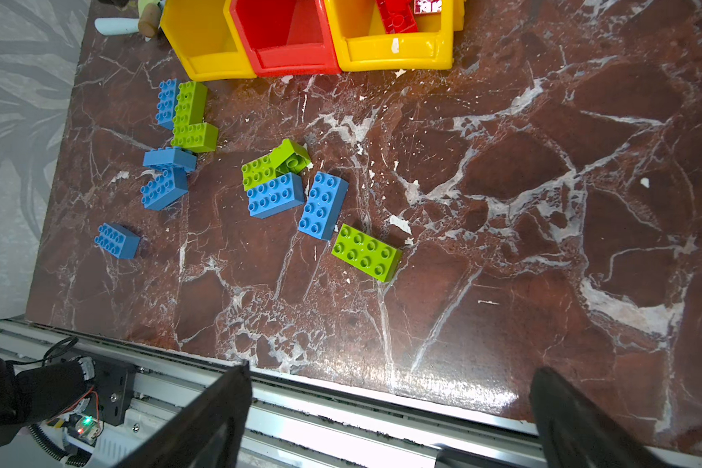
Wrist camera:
For the adjoining yellow bin located at (x=368, y=48) and the green brick located at (x=368, y=254), the object farther from the fingertips of the gripper is the adjoining yellow bin.
the on-screen vertical direction for getting the adjoining yellow bin located at (x=368, y=48) to the blue brick located at (x=325, y=198) is down
Compared with the blue brick located at (x=325, y=198), the jaws are further to the right in the image.
